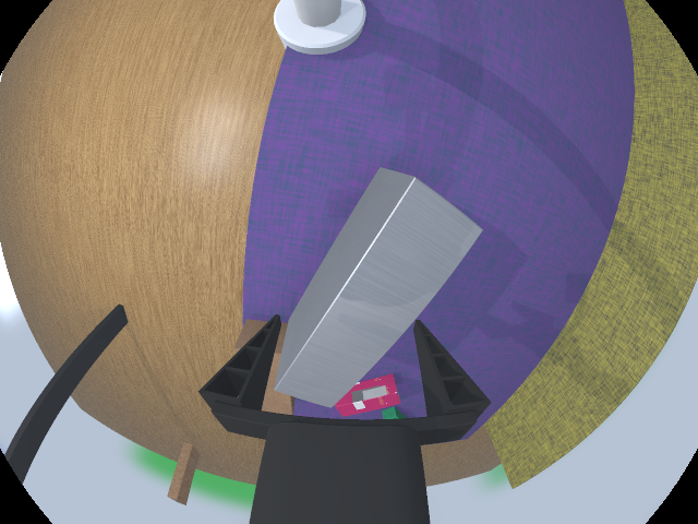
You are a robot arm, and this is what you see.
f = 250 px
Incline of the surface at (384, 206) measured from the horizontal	90°
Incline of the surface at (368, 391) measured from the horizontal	90°
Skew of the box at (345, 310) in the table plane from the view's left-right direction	59°
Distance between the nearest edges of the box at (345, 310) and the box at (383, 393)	4.4in
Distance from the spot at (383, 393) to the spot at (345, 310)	9.5in
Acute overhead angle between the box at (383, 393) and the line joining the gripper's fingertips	19°
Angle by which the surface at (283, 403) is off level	0°
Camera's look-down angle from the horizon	65°
